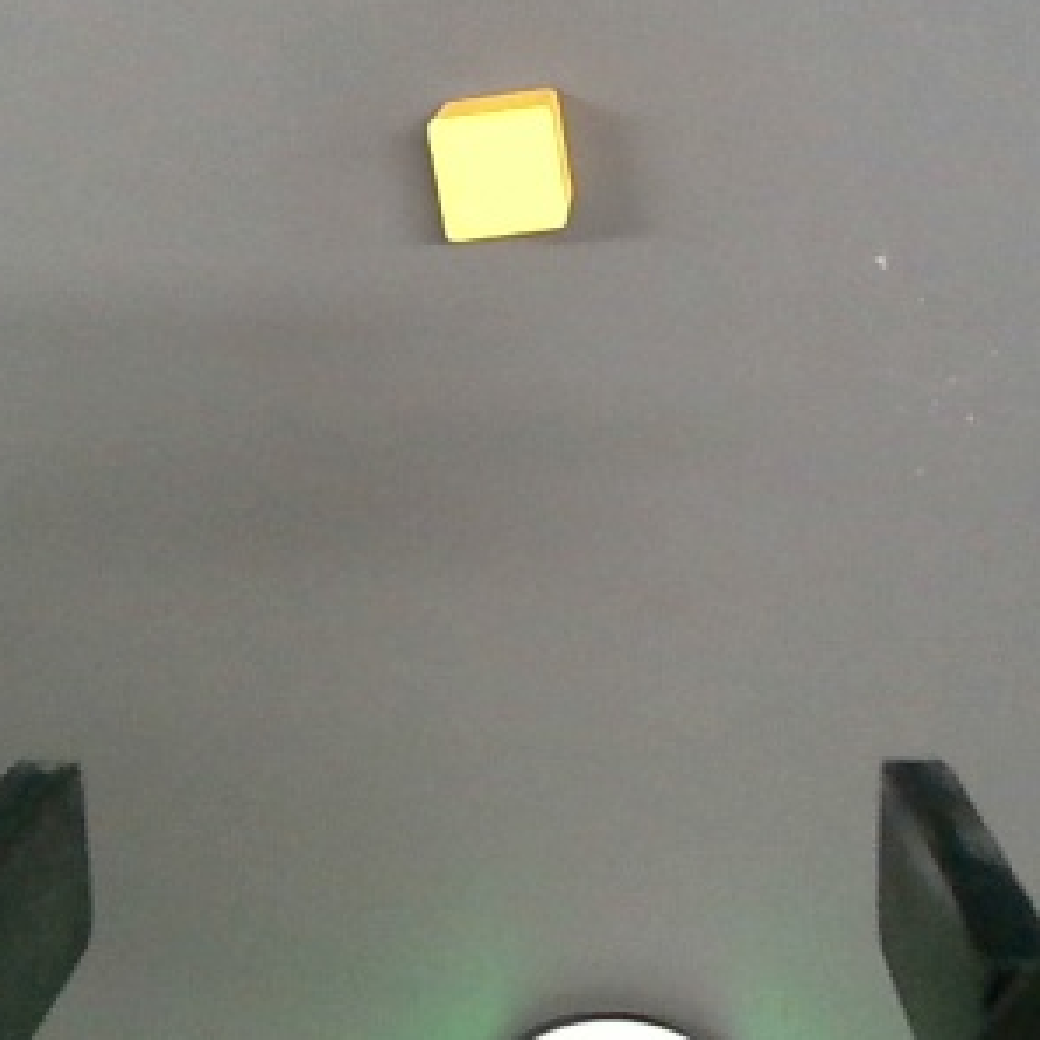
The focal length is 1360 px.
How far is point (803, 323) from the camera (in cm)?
60.4
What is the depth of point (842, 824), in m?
0.679
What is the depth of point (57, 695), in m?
0.683
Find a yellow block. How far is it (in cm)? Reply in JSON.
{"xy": [502, 148], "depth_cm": 53.5}
